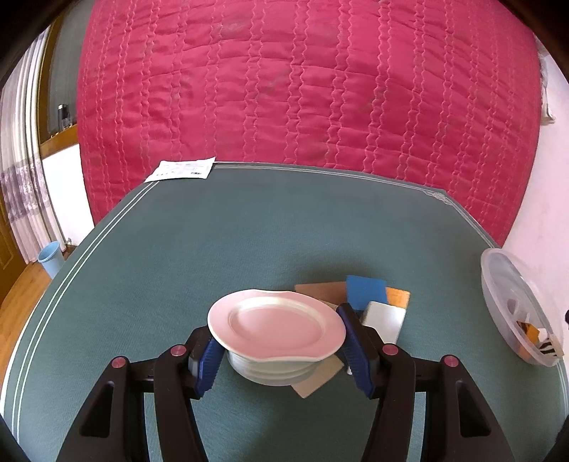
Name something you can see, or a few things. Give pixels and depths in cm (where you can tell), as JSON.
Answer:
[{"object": "pink plate", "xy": [275, 325], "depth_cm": 9.6}, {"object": "paper sheet", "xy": [181, 170], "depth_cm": 41.4}, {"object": "beige tile", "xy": [320, 380], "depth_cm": 13.4}, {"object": "blue bin", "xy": [51, 257]}, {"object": "green cloth", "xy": [248, 231], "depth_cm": 27.1}, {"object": "red quilted bed", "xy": [302, 89], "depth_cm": 39.9}]

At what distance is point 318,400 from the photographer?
125mm

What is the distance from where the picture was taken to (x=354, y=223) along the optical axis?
30.6cm

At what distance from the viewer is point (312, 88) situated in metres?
0.398

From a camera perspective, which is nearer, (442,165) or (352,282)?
(352,282)

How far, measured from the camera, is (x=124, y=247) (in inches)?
8.93

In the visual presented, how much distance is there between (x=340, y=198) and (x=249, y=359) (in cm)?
34.1

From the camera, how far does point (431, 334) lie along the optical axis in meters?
0.166

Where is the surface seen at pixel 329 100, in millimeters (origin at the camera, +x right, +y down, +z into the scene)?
(99, -344, 412)

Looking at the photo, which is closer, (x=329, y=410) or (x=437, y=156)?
(x=329, y=410)

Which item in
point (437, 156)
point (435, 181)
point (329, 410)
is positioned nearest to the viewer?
point (329, 410)

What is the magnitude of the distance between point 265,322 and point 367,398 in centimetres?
10.5

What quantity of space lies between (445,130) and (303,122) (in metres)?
0.395

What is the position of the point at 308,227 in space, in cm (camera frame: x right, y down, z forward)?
(2.9, -2.8, 28.8)

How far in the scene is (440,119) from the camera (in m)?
0.397

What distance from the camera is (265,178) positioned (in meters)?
0.407

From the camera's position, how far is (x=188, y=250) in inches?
9.22

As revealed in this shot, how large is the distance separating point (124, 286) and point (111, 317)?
39 millimetres
